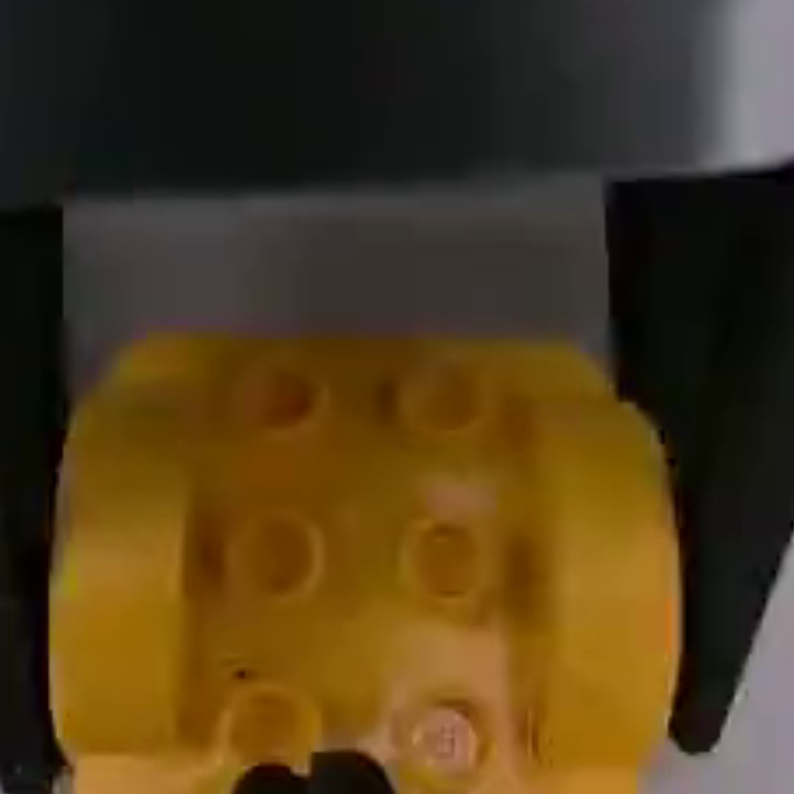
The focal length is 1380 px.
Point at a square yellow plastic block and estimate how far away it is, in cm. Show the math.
Pixel: (390, 547)
Edges: (64, 740), (655, 750)
Apparent span = √((655 - 64)² + (750 - 740)²) = 591 px
Physical span ≈ 4.9 cm
Distance = focal length · physical span / apparent span = 1380 · 4.9 / 591 = 11.4 cm
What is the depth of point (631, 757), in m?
0.115
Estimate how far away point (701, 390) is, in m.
0.119
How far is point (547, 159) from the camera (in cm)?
6.8
